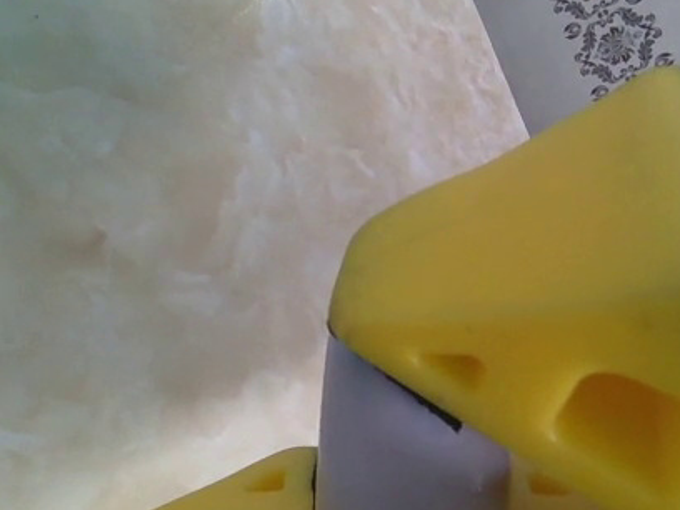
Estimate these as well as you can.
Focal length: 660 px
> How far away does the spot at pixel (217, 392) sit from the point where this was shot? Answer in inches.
7.8 inches.
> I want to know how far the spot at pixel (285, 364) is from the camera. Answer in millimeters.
223 millimeters.
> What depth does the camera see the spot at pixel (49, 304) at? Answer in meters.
0.171 meters.
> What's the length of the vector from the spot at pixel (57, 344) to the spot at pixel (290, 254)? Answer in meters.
0.094 meters.
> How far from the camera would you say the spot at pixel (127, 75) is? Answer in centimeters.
21.6 centimeters.
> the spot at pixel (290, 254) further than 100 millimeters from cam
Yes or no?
Yes.
